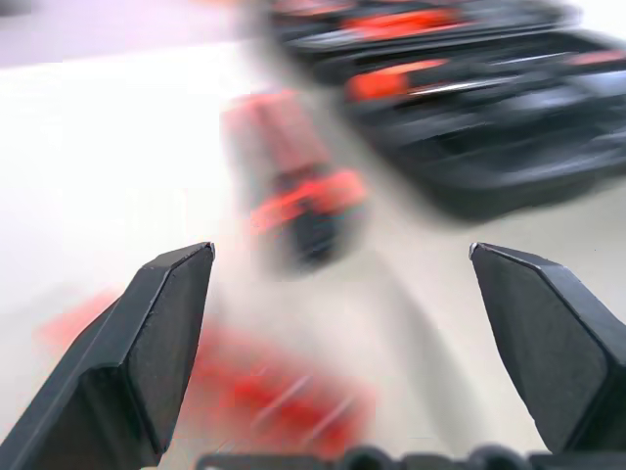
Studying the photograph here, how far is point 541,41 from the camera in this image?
279 millimetres

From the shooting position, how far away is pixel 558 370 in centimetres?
6.8

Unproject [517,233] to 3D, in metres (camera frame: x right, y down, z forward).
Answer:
(0.088, -0.002, 0.166)

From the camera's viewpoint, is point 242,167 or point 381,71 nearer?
point 242,167

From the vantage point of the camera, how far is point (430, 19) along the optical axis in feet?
0.965

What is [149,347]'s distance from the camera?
65mm

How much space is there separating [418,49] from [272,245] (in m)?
0.176

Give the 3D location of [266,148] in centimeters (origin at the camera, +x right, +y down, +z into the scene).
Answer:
(-2.3, -4.4, 19.2)

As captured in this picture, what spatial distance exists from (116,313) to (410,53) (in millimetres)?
242

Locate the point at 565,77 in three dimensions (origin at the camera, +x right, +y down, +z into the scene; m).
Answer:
(0.158, -0.101, 0.241)

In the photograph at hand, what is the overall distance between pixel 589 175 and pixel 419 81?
0.101 m

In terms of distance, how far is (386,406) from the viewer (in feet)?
0.371

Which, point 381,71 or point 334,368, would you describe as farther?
point 381,71

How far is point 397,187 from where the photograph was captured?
17.9 centimetres

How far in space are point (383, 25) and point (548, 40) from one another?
0.122 metres

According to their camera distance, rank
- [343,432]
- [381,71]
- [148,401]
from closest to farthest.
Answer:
[148,401], [343,432], [381,71]

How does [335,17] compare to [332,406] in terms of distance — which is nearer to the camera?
[332,406]

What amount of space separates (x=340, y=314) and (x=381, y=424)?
38 millimetres

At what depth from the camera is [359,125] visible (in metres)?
0.202

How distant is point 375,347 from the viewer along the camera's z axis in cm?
12.7

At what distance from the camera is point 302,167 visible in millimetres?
181

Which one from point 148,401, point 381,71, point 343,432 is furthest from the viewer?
point 381,71

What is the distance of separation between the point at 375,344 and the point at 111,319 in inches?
3.39
